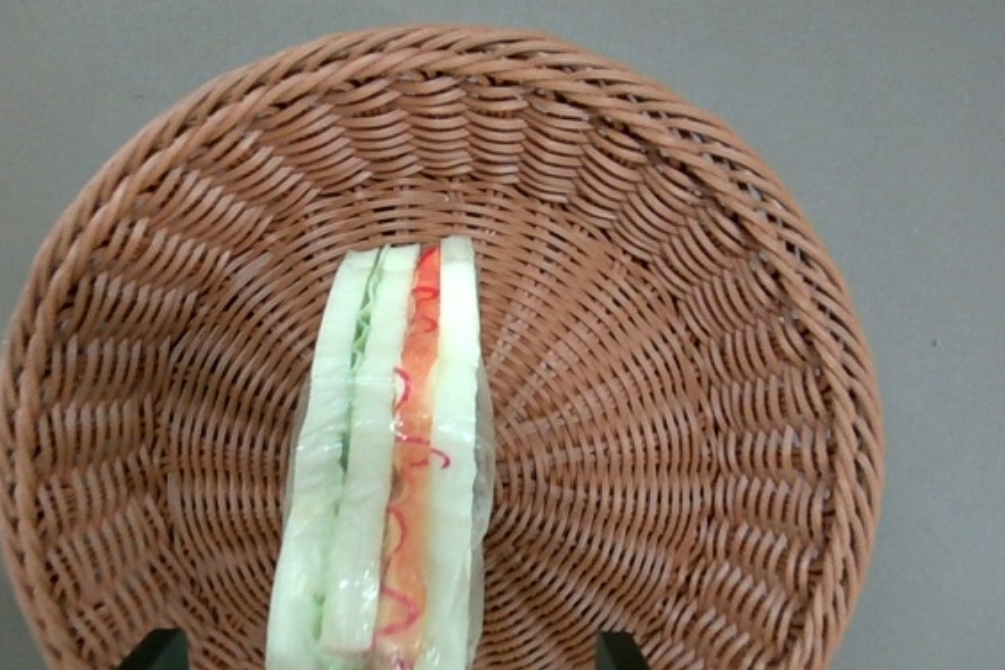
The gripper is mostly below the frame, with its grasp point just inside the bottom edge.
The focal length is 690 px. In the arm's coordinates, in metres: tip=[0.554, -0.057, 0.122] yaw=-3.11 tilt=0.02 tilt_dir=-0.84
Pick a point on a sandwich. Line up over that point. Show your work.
Sandwich: pixel (385, 501)
Going straight down, the gripper lands at: (397, 642)
Offset right in the picture ≈ -0.003 m
Offset up in the picture ≈ 0.029 m
Picture right, in the arm's axes = (cos(yaw), sin(yaw)) = (cos(-3.11), sin(-3.11)) = (-1.000, -0.032)
Picture up, in the arm's axes = (-sin(yaw), cos(yaw)) = (0.032, -1.000)
Move = offset right × picture right + offset up × picture up = -0.003 × (-1.000, -0.032) + 0.029 × (0.032, -1.000) = (0.004, -0.029) m
Target = tip + move = (0.554, -0.057) + (0.004, -0.029) = (0.558, -0.086) m
Distance to move = √(0.004² + (-0.029)²) = 0.029 m
Lined up before moving (within 0.02 m)? 0.029 ≥ 0.02, so no
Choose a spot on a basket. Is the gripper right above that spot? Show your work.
Basket: pixel (676, 394)
Going straight down, the gripper lands at: (397, 642)
Offset right in the picture ≈ 0.098 m
Offset up in the picture ≈ 0.046 m
Picture right, in the arm's axes = (cos(yaw), sin(yaw)) = (cos(-3.11), sin(-3.11)) = (-1.000, -0.032)
Picture up, in the arm's axes = (-sin(yaw), cos(yaw)) = (0.032, -1.000)
Move = offset right × picture right + offset up × picture up = 0.098 × (-1.000, -0.032) + 0.046 × (0.032, -1.000) = (-0.097, -0.049) m
Target = tip + move = (0.554, -0.057) + (-0.097, -0.049) = (0.457, -0.106) m
Distance to move = √((-0.097)² + (-0.049)²) = 0.109 m
Lined up (within 0.02 m)? 0.109 ≥ 0.02, so no
